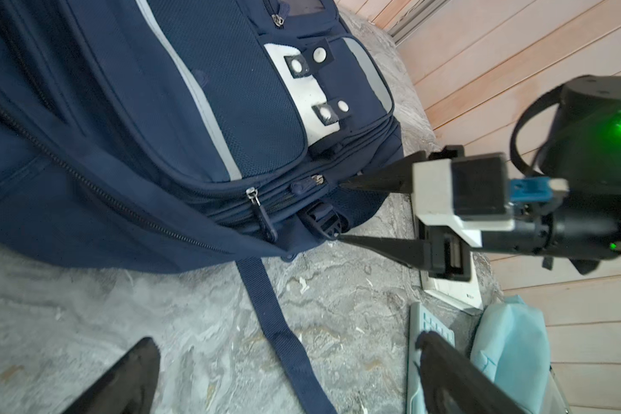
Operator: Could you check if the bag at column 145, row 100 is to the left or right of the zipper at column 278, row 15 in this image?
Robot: left
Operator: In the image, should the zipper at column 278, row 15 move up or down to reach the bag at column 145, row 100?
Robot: down
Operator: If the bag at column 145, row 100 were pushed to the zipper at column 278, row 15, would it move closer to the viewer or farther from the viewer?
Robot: farther
